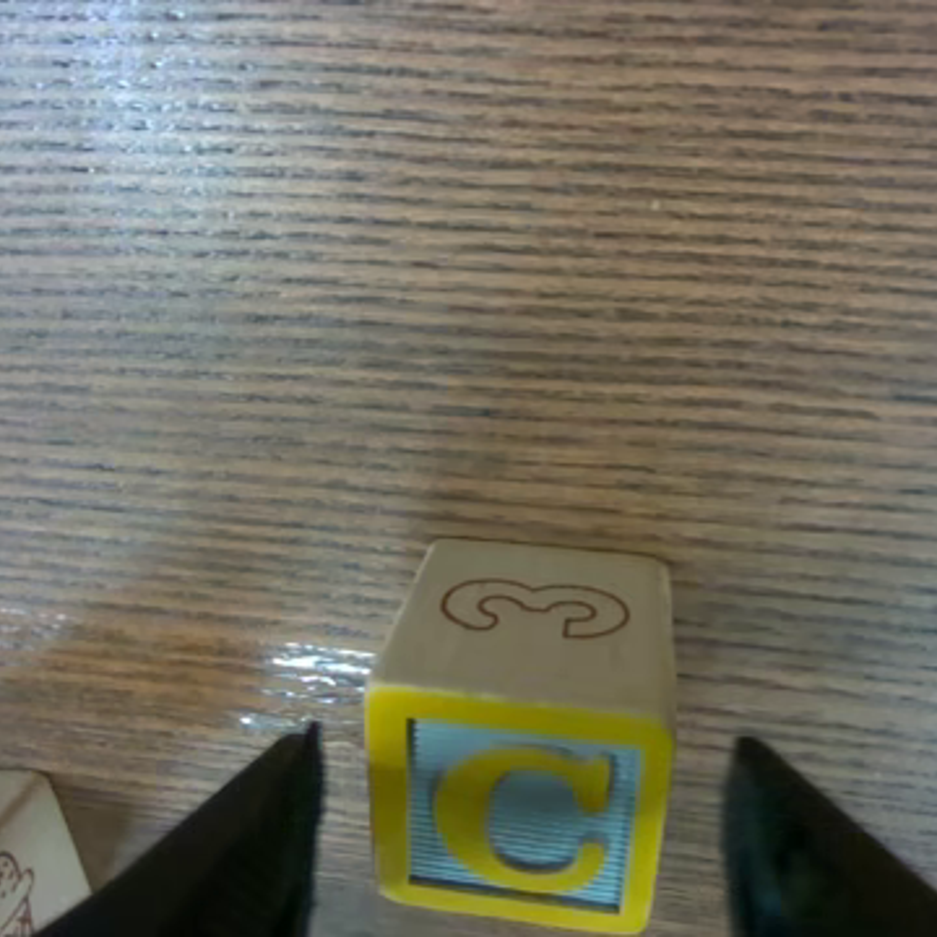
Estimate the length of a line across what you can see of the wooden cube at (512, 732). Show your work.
Actual size ≈ 2.9 cm
Endpoints: (367, 718), (673, 748)
Apparent size = sqrt((673 - 367)^2 + (748 - 718)^2) = 307 px
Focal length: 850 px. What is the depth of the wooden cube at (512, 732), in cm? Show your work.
Distance from the camera = focal length * actual size / apparent size = 850 * 2.9 / 307 = 8.0 cm
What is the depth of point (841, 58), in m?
0.081
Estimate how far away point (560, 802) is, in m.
0.082
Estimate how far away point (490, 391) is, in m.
0.099
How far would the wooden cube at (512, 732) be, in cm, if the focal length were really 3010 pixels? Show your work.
Distance from the camera = focal length * actual size / apparent size = 3010 * 2.9 / 307 = 28.4 cm
